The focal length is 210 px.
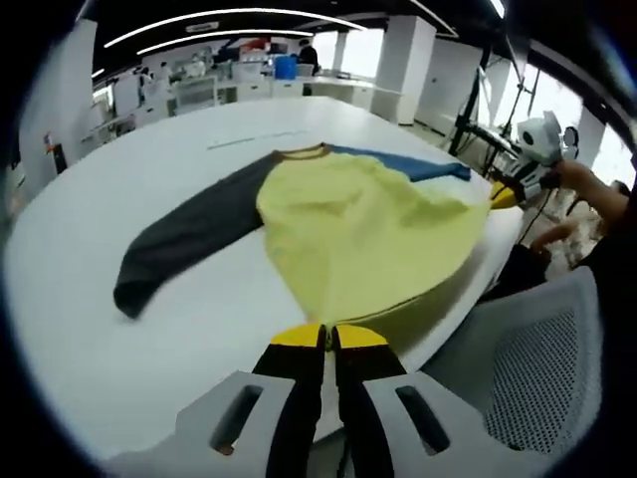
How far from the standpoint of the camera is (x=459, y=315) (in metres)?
0.21

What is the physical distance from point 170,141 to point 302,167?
462 millimetres

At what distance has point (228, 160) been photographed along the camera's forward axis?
393 mm

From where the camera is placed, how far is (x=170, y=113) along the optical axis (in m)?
1.46

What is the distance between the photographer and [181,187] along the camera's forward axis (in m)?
0.31

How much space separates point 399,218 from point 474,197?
0.965 feet

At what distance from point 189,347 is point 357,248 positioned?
0.22 metres

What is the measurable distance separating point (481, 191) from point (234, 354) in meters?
0.64

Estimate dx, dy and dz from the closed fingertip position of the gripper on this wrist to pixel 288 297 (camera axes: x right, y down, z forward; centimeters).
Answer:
(-3.7, 1.3, 8.2)

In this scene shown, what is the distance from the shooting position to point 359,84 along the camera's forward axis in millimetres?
2688

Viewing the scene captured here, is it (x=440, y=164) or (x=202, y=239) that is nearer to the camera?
(x=202, y=239)

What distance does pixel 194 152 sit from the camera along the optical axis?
1.360 feet

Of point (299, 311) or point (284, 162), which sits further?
point (284, 162)

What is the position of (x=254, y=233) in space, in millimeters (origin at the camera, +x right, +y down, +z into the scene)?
(-94, -1, 262)

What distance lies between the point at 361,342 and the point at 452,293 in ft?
0.67

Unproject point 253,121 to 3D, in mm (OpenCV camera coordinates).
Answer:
(-242, -369, 594)

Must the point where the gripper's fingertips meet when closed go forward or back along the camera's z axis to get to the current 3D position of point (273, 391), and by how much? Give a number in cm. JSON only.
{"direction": "back", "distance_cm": 7.2}

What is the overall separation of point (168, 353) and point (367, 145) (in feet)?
1.95

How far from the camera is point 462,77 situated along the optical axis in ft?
9.44

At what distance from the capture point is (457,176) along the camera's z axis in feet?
1.62

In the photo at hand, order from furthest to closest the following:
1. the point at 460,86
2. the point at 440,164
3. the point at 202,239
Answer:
the point at 460,86 > the point at 440,164 > the point at 202,239

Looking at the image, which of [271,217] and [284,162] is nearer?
[271,217]

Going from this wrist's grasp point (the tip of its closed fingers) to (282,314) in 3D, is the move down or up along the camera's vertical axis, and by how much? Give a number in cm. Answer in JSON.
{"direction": "down", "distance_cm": 2.7}

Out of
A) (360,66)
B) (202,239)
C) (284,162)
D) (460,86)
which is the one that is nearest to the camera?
(202,239)

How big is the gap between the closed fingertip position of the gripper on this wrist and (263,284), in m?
0.11

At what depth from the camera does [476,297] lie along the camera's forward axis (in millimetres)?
227

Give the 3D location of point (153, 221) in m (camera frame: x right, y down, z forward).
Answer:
(-0.272, -0.020, 0.248)
